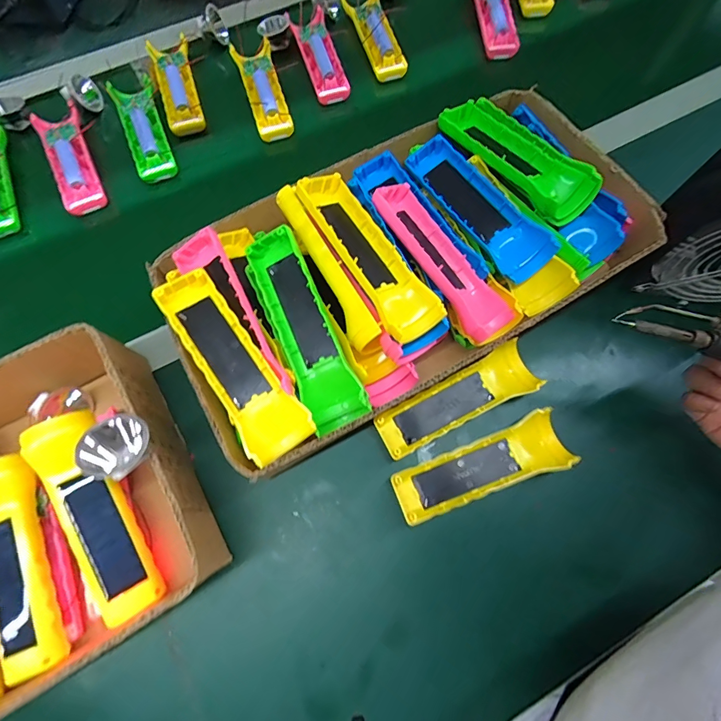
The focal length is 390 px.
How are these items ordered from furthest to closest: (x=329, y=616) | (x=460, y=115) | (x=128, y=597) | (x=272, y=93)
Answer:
(x=272, y=93) → (x=460, y=115) → (x=329, y=616) → (x=128, y=597)

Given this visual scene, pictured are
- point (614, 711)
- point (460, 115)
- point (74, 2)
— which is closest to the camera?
point (614, 711)

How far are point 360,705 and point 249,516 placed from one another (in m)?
0.17

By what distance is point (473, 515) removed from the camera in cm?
34.4

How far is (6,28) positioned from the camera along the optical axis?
53.9 centimetres

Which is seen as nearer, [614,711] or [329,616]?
[614,711]

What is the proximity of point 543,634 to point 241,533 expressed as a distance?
0.844ft

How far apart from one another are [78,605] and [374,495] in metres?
0.25

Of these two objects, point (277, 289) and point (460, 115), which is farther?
point (460, 115)

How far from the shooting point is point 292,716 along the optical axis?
11.86 inches

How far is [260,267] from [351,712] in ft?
1.16

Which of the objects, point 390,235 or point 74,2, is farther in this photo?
point 74,2

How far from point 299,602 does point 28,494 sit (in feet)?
0.76

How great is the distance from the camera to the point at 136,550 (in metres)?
0.30

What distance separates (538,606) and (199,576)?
0.26m

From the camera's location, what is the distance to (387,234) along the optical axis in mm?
326

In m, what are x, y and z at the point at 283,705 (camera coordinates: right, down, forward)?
(-0.059, 0.265, 0.303)

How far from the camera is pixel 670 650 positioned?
21.9cm

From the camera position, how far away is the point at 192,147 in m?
0.49

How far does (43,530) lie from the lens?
12.15 inches

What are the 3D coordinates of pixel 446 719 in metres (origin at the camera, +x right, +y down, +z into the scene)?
(0.065, 0.269, 0.297)

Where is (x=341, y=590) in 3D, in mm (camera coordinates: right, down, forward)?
(-16, 191, 329)

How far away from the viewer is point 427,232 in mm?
356
